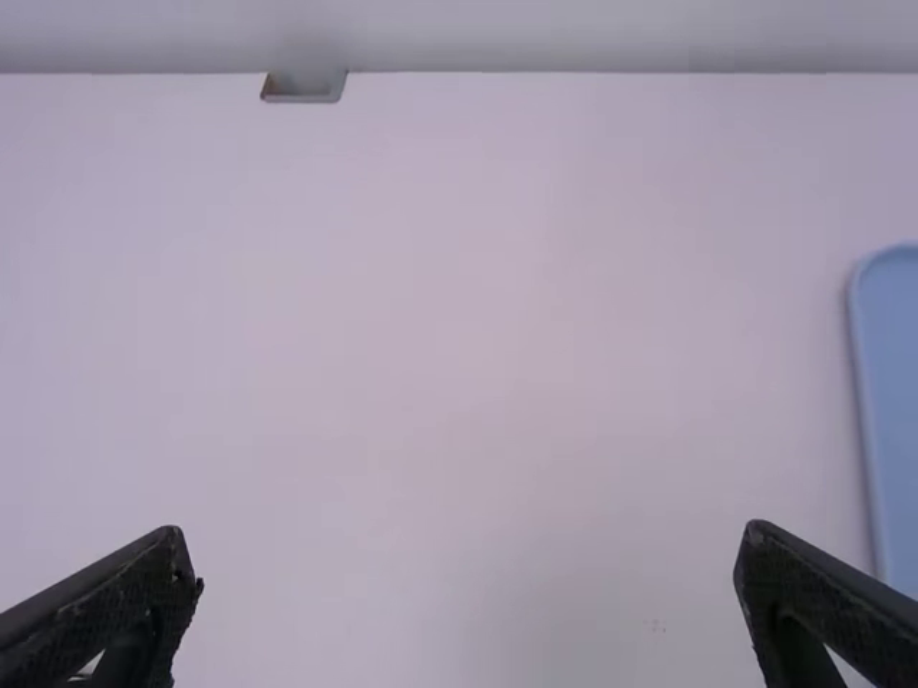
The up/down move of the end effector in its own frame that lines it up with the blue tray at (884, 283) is 26 millimeters down.
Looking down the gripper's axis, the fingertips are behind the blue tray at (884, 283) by 220 millimeters.
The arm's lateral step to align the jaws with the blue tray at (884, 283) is 229 millimeters to the right.
